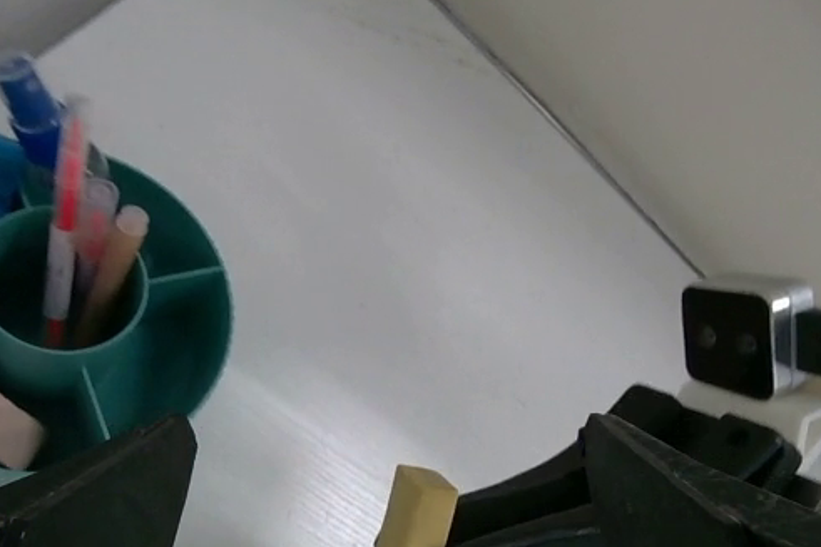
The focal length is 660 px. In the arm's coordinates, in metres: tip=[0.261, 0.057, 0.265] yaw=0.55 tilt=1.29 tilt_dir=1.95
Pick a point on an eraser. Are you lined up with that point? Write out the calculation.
Eraser: at (420, 509)
Where the gripper would land if lowered vertically: (162, 528)
Error right in the picture: about 0.022 m
Error up in the picture: about -0.015 m (measured parallel to the ground, though from here the point appears above the landing spot)
Picture right, in the arm's axes = (cos(yaw), sin(yaw)) = (cos(0.55), sin(0.55)) = (0.853, 0.523)
Picture up, in the arm's axes = (-sin(yaw), cos(yaw)) = (-0.523, 0.853)
Move = error right * picture right + error up * picture up = 0.022 * (0.853, 0.523) + (-0.015) * (-0.523, 0.853) = (0.027, -0.001) m
Goal = tip + move = (0.261, 0.057) + (0.027, -0.001) = (0.288, 0.056) m
Length of the move = sqrt(0.027^2 + (-0.001)^2) = 0.027 m
Lined up (within 0.02 m)? 0.027 >= 0.02, so no
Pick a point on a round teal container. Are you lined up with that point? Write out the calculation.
Round teal container: at (158, 362)
Where the gripper would land if lowered vertically: (162, 528)
Error right in the picture: about -0.019 m
Error up in the picture: about 0.081 m
Picture right, in the arm's axes = (cos(yaw), sin(yaw)) = (cos(0.55), sin(0.55)) = (0.853, 0.523)
Picture up, in the arm's axes = (-sin(yaw), cos(yaw)) = (-0.523, 0.853)
Move = error right * picture right + error up * picture up = -0.019 * (0.853, 0.523) + 0.081 * (-0.523, 0.853) = (-0.059, 0.059) m
Goal = tip + move = (0.261, 0.057) + (-0.059, 0.059) = (0.202, 0.116) m
Length of the move = sqrt((-0.059)^2 + 0.059^2) = 0.083 m
Lined up (within 0.02 m)? 0.083 >= 0.02, so no
